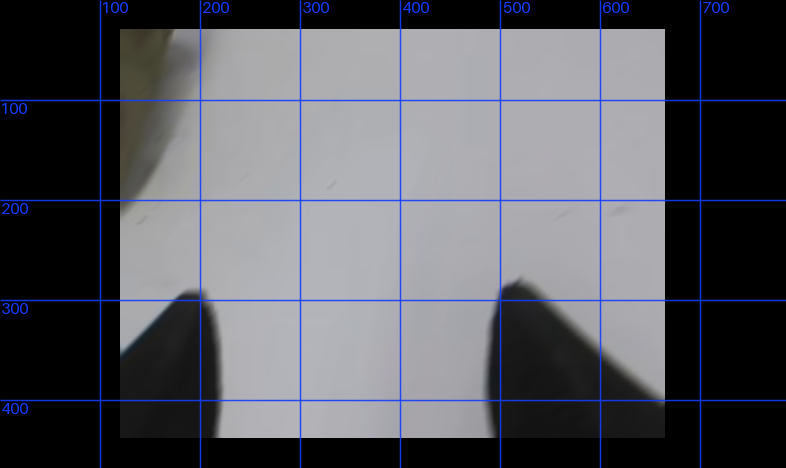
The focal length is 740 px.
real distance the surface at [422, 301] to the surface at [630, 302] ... 11 centimeters.
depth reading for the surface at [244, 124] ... 45 centimeters.
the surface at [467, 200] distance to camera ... 42 centimeters.
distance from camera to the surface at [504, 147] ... 44 centimeters.
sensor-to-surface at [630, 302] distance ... 39 centimeters.
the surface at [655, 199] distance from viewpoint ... 43 centimeters.
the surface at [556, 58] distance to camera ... 48 centimeters.
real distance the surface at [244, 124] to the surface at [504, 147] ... 16 centimeters.
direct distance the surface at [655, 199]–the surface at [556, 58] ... 12 centimeters.
